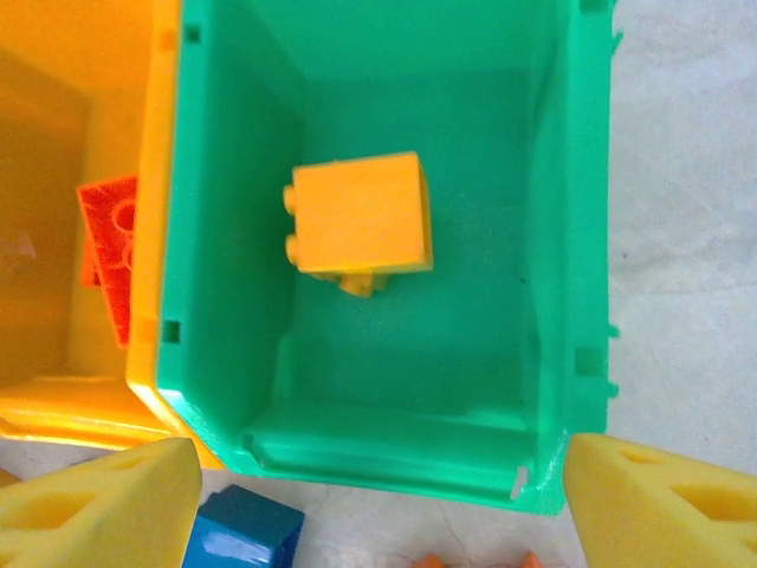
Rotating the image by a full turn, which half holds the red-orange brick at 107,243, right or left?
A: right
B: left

B

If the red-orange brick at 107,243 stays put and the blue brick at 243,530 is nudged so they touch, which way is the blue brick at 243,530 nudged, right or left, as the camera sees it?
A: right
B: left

B

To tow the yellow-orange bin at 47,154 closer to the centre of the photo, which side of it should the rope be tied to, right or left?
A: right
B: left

A

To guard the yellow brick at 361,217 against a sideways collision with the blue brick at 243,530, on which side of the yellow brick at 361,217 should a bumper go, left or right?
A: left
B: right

A

